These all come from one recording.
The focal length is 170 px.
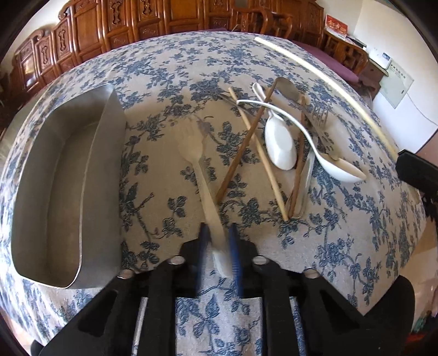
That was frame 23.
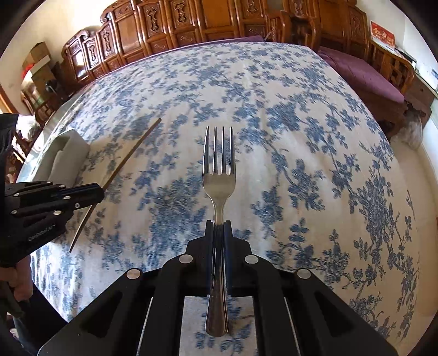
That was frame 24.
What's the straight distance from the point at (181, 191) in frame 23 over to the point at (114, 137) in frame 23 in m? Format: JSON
{"result_m": 0.088}
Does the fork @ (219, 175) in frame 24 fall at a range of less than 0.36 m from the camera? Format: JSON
{"result": true}
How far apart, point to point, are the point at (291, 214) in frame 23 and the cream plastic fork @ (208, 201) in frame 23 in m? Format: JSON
{"result_m": 0.072}
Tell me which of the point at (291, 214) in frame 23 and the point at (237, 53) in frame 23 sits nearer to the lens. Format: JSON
{"result": "point at (291, 214) in frame 23"}
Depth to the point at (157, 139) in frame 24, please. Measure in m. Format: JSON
{"result_m": 0.223}
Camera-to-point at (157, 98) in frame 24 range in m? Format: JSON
{"result_m": 0.289}
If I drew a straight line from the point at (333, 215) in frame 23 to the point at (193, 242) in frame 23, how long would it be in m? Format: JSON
{"result_m": 0.138}
